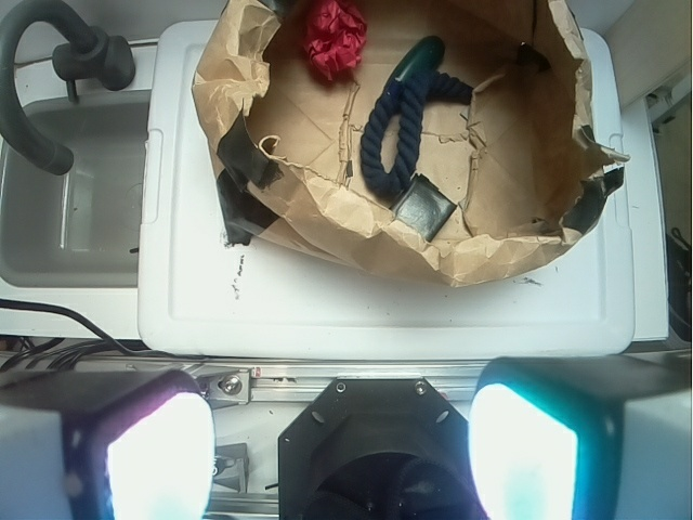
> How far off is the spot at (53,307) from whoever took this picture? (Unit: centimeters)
31.3 centimeters
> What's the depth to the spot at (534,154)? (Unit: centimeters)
29.0 centimeters
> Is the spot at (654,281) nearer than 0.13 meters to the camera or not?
No
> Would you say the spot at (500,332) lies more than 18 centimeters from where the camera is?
Yes
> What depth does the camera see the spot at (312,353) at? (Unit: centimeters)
28.5 centimeters
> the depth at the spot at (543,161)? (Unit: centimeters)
28.5 centimeters
